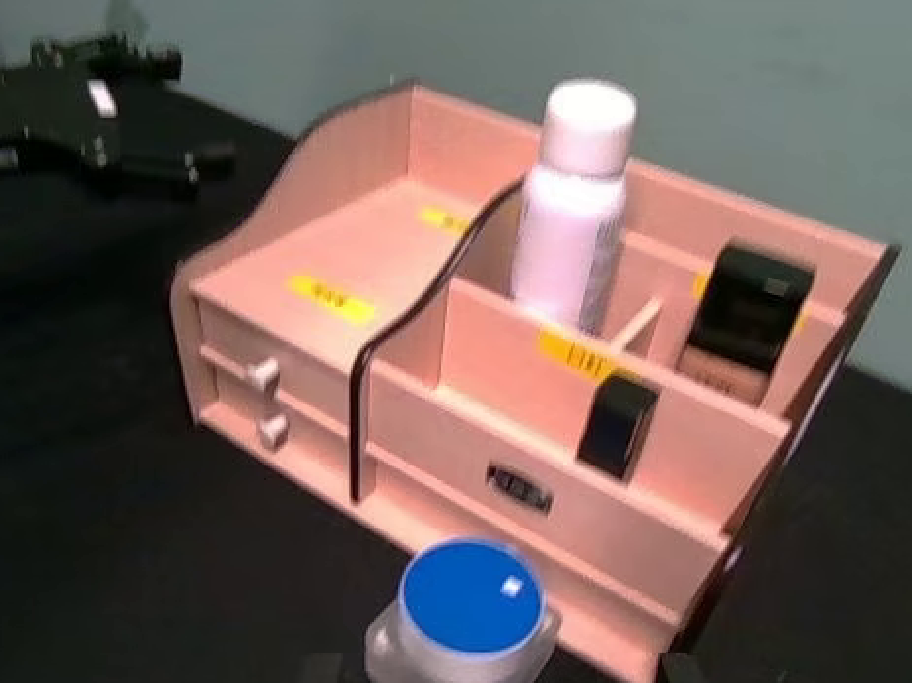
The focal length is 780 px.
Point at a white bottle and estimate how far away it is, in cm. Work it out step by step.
Pixel: (572, 205)
Opposite edges: (553, 321), (594, 81)
Apparent size = sqrt((594 - 553)^2 + (321 - 81)^2) = 243 px
Actual size: about 9.8 cm
Distance = focal length * actual size / apparent size = 780 * 9.8 / 243 = 31.5 cm
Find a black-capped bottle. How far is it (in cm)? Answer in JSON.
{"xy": [743, 315], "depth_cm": 30.7}
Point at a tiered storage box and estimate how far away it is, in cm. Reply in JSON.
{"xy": [282, 256], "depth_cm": 39.4}
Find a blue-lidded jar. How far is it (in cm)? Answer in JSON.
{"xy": [459, 640], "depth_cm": 27.1}
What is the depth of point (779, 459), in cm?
28.5
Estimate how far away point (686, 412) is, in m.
0.32
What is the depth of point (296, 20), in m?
0.65
